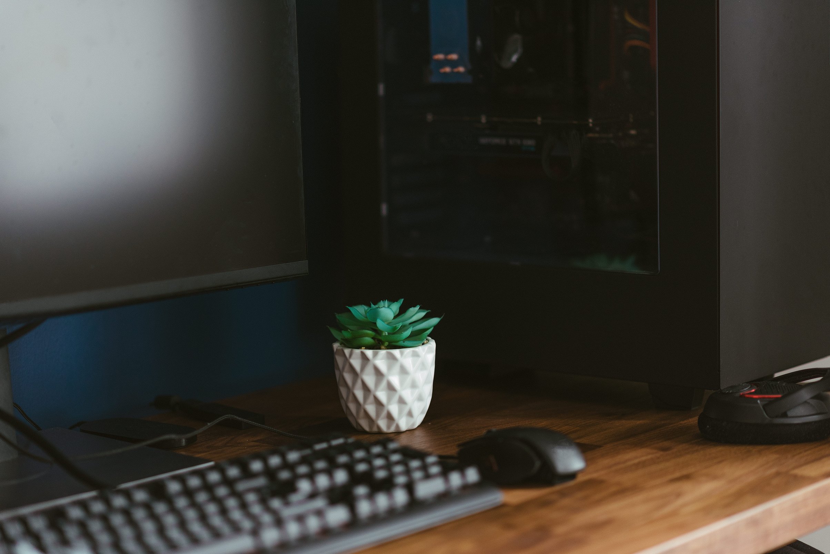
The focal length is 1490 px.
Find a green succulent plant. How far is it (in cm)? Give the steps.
Pixel: (382, 326)
Edge pixels: (329, 328), (440, 320)
Apparent span = sqrt((440 - 329)^2 + (328 - 320)^2) = 111 px
Real span ≈ 9.9 cm
Depth = focal length * real span / apparent span = 1490 * 9.9 / 111 = 132.9 cm
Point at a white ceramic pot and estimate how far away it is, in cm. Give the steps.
Pixel: (385, 385)
Edge pixels: (338, 388), (431, 383)
Apparent span = sqrt((431 - 338)^2 + (388 - 383)^2) = 93 px
Real span ≈ 8.3 cm
Depth = focal length * real span / apparent span = 1490 * 8.3 / 93 = 133.0 cm
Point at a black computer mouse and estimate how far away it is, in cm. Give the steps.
Pixel: (523, 455)
Edge pixels: (458, 452), (584, 460)
Apparent span = sqrt((584 - 458)^2 + (460 - 452)^2) = 126 px
Real span ≈ 9.8 cm
Depth = focal length * real span / apparent span = 1490 * 9.8 / 126 = 115.9 cm
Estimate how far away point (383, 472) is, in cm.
108.7
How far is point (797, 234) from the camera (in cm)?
138.5
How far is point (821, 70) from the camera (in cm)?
139.5
